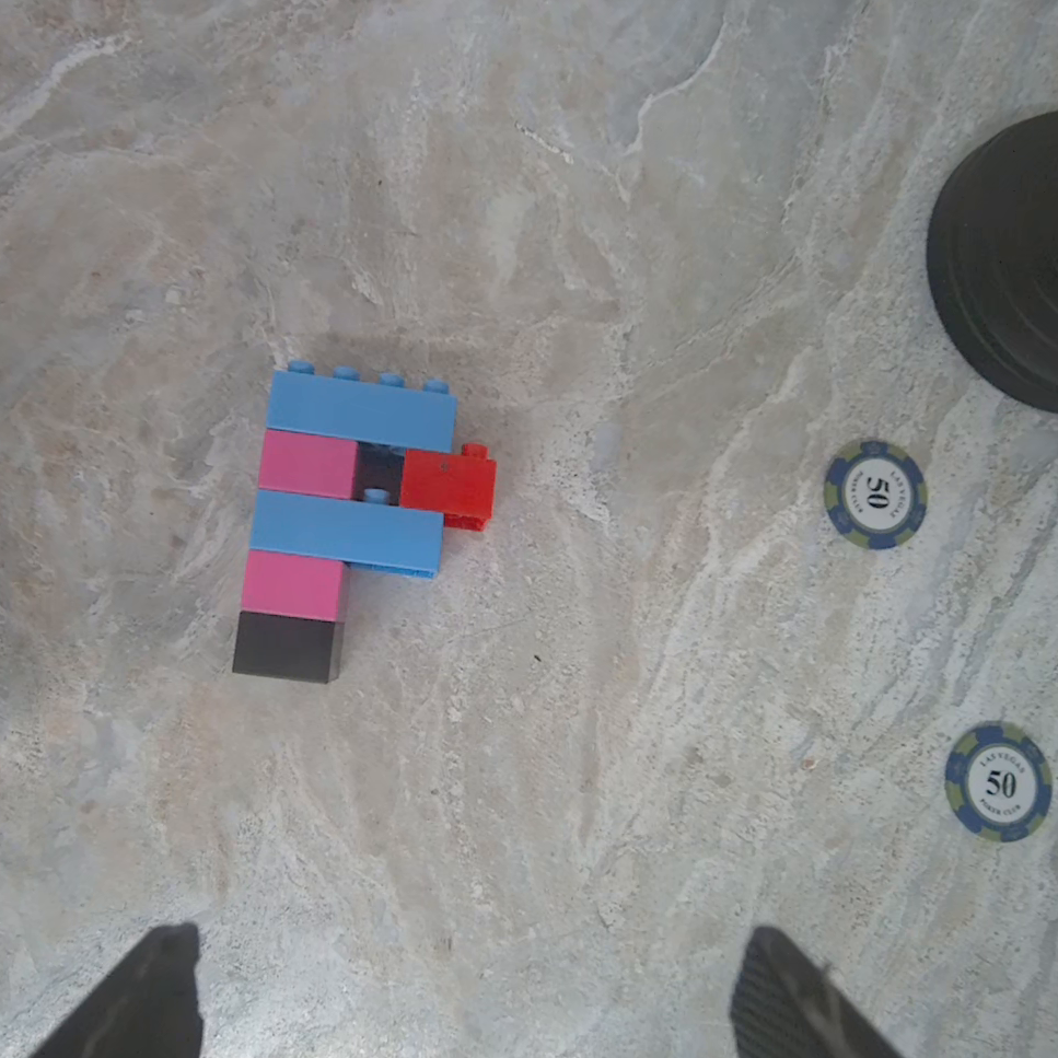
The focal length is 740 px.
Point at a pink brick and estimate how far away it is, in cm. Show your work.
Position in the image: (298, 588)
Endpoints: (244, 580), (341, 591)
Span in the image = √((341 - 244)² + (591 - 580)²) = 98 px
Real span ≈ 3.2 cm
Distance = focal length · real span / span in the image = 740 · 3.2 / 98 = 24.2 cm
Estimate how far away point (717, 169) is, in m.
0.30
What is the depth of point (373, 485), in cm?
26.8
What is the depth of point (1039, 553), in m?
0.29
